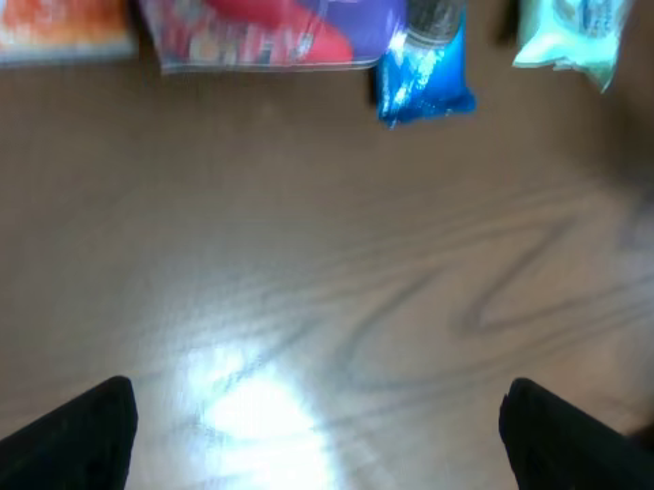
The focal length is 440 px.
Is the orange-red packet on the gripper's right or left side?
To center on the orange-red packet, the arm must translate left.
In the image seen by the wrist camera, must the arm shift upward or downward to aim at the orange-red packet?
Judging by the wrist camera, the tool tip reaches alignment with the orange-red packet by moving up.
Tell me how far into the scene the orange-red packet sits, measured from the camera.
In this image, the depth of the orange-red packet is roughly 19.1 cm.
